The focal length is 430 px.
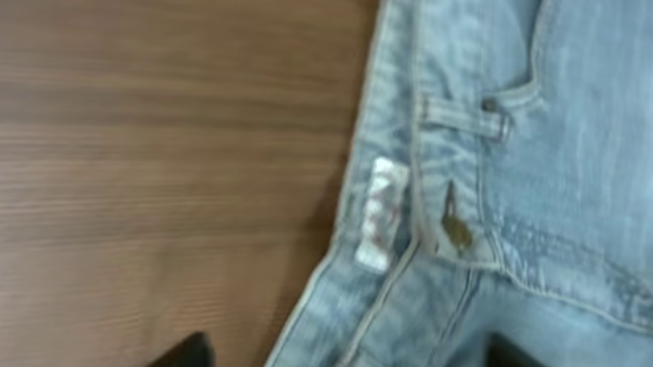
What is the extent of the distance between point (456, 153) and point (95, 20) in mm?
167

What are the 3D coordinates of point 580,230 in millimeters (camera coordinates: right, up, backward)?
(151, -28, -243)

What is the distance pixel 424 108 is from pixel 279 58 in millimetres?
75

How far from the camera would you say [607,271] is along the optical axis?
24.6 cm

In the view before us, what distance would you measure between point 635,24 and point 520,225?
0.579ft

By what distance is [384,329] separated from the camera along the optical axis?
0.193 meters

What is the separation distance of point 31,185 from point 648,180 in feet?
1.094

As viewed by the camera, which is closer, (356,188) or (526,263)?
(356,188)

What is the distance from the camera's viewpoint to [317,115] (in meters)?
0.195

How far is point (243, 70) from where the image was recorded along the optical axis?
0.186 metres

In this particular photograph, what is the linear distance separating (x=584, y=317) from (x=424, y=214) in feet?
0.381

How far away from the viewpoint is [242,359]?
0.561 ft

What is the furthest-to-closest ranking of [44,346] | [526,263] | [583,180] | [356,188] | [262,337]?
1. [583,180]
2. [526,263]
3. [356,188]
4. [262,337]
5. [44,346]

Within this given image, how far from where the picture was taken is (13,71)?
157mm

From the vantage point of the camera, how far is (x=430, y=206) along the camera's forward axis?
0.679 feet

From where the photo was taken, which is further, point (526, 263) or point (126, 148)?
point (526, 263)

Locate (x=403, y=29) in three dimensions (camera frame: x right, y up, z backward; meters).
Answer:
(0.039, 0.077, -0.216)

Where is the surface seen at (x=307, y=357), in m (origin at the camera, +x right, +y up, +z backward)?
(-0.008, -0.074, -0.180)

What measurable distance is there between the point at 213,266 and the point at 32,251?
6.1cm

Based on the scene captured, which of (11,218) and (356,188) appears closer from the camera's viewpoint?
(11,218)

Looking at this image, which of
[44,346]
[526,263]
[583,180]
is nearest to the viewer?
[44,346]

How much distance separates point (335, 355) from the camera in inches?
7.25

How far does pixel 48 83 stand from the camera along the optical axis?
0.527 ft
